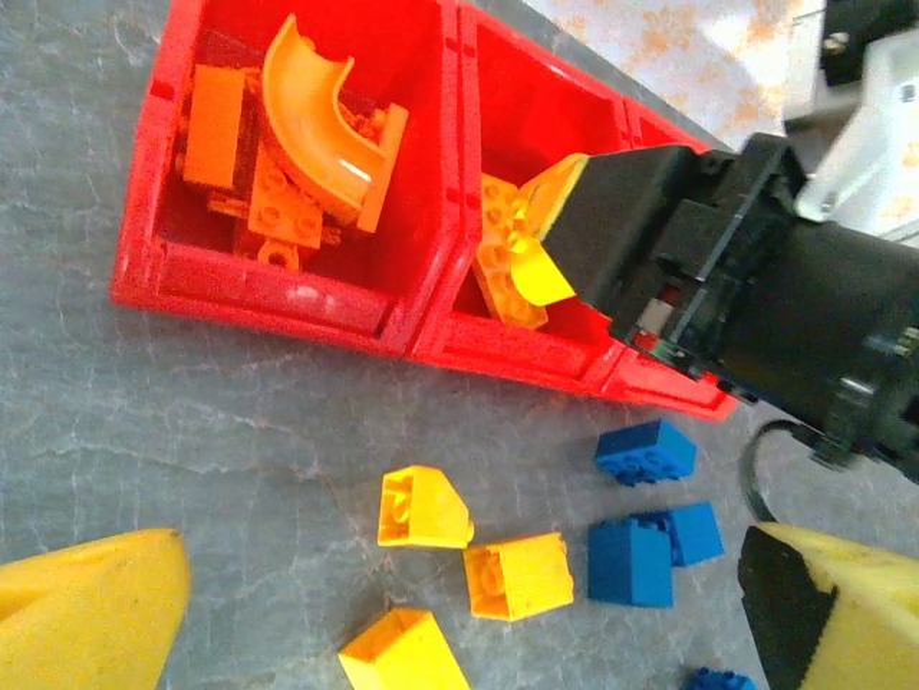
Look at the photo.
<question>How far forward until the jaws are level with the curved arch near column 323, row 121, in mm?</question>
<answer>190 mm</answer>
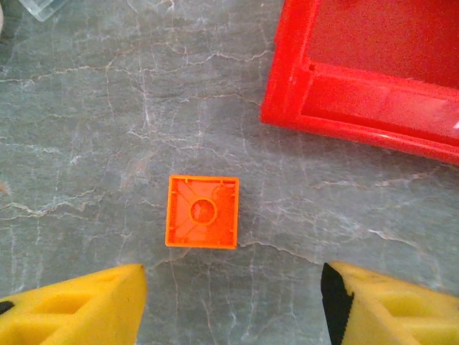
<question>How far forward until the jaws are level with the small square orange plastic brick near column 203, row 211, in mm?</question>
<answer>39 mm</answer>
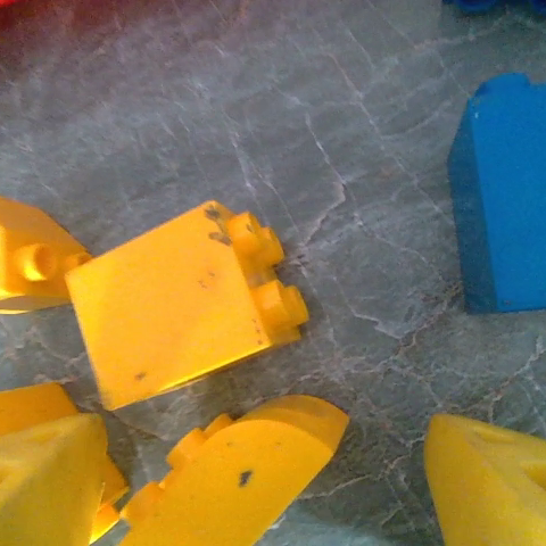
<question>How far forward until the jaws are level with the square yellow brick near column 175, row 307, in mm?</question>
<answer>9 mm</answer>
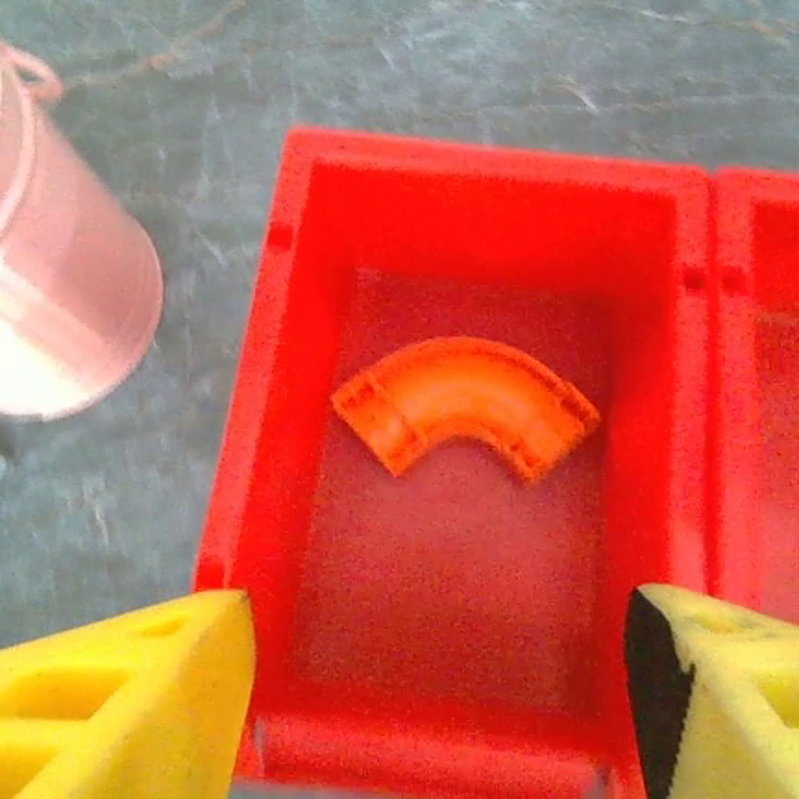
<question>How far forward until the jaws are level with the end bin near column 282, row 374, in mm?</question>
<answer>106 mm</answer>
